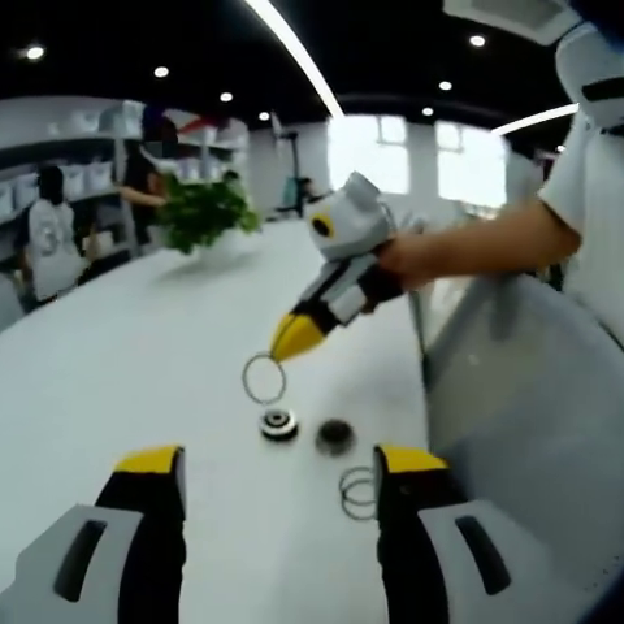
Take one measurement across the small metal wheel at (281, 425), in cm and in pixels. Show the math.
Actual size ≈ 4.1 cm
Edges: (260, 425), (298, 425)
Apparent size = 298 - 260 = 38 px
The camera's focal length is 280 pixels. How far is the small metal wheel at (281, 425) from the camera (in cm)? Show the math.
Distance = focal length * actual size / apparent size = 280 * 4.1 / 38 = 30.2 cm
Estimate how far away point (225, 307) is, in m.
0.622
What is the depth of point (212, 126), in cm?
319.4
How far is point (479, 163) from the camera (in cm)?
347.3
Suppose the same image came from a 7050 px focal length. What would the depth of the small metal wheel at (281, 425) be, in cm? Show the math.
Distance = focal length * actual size / apparent size = 7050 * 4.1 / 38 = 760.7 cm
